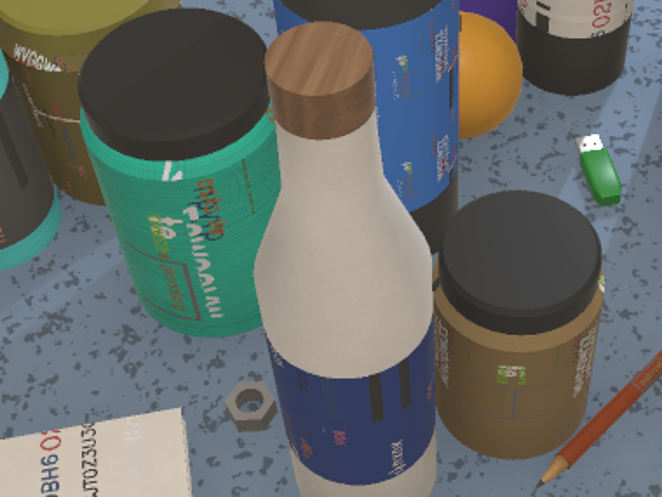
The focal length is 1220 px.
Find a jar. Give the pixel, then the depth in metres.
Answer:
(185, 163), 0.473 metres

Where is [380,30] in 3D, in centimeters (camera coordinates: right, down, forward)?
(1.9, -8.3, 46.5)

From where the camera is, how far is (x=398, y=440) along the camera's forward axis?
1.468 feet

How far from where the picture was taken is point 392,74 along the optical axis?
1.585 feet

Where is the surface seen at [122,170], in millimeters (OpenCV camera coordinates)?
(-81, -31, 479)

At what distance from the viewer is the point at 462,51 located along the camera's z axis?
588 millimetres

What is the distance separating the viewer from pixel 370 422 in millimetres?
431

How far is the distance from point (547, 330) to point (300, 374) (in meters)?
0.093

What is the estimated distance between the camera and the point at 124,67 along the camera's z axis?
487 mm

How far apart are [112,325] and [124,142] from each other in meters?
0.132

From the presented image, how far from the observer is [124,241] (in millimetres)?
527

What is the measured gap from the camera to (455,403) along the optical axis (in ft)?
1.616

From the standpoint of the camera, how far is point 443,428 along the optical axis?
524 mm
